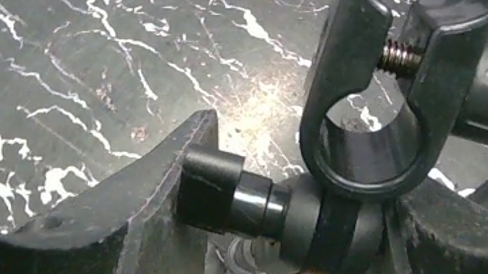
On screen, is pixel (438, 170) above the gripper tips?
no

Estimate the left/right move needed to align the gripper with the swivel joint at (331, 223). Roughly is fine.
0.01 m right

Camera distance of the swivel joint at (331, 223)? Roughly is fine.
about 0.09 m

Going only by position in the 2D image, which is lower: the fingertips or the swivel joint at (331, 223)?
the swivel joint at (331, 223)

